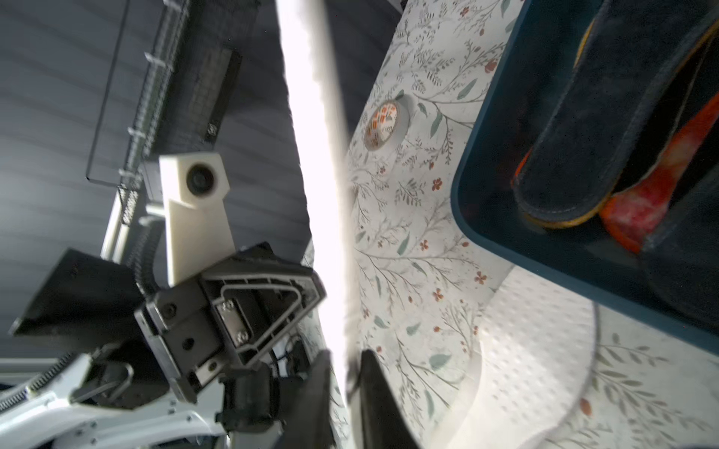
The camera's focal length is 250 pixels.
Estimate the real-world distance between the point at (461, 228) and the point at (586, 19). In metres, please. 0.216 metres
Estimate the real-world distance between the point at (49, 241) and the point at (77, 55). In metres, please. 0.322 metres
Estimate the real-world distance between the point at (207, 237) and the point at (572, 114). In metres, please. 0.277 metres
